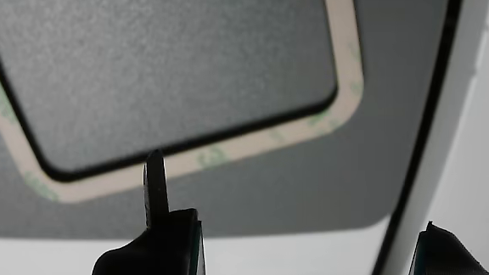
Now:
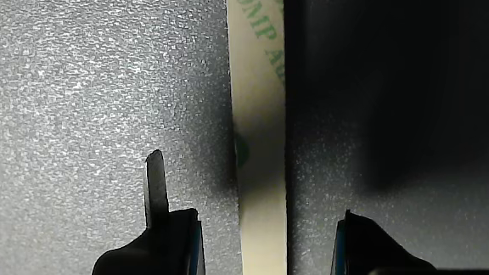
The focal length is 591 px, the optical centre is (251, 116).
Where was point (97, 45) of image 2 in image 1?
out of view
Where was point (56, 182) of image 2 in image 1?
out of view
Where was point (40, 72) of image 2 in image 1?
out of view
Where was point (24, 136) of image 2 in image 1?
out of view
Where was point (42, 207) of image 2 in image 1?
out of view
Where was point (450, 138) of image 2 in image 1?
out of view
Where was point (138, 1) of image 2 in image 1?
out of view
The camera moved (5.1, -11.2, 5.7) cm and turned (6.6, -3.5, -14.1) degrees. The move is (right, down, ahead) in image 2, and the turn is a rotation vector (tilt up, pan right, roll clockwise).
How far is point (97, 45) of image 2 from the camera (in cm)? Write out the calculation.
In image 1: out of view, so can't triangulate
Depth by eye ≈ 12.1 cm
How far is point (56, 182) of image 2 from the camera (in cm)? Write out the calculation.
In image 1: out of view, so can't triangulate
Depth by eye ≈ 13.8 cm
